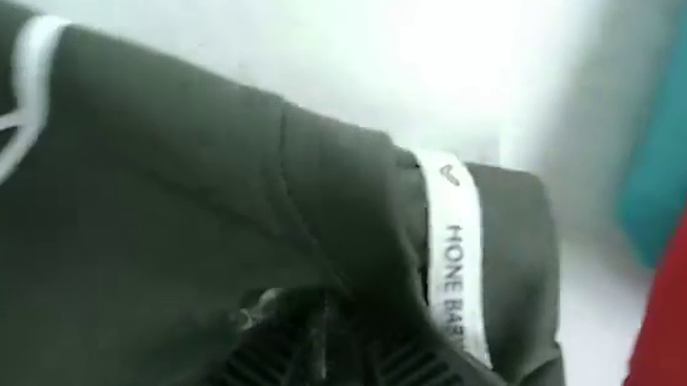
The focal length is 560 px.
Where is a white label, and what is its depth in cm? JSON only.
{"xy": [450, 258], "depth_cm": 10.8}
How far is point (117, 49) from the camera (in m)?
0.105
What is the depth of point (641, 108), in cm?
12.0
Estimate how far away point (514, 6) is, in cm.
11.4
